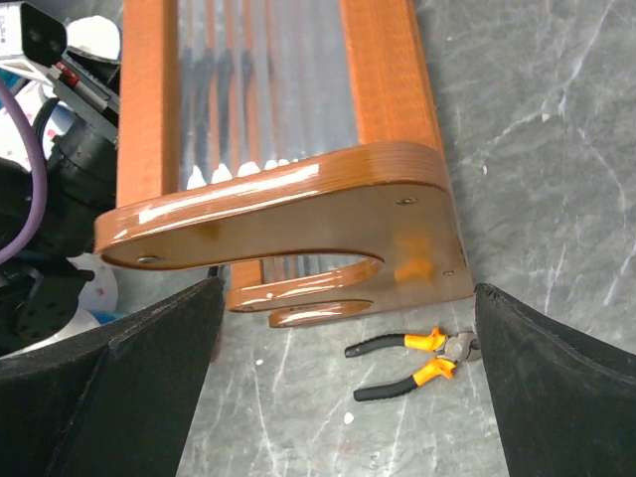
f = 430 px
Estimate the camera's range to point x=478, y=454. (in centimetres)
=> 34.6
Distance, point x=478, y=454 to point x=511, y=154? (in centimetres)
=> 26.7
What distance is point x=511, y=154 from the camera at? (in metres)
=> 0.389
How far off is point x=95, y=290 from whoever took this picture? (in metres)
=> 0.507
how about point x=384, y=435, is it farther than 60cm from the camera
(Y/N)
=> N
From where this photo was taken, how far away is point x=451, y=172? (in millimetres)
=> 408
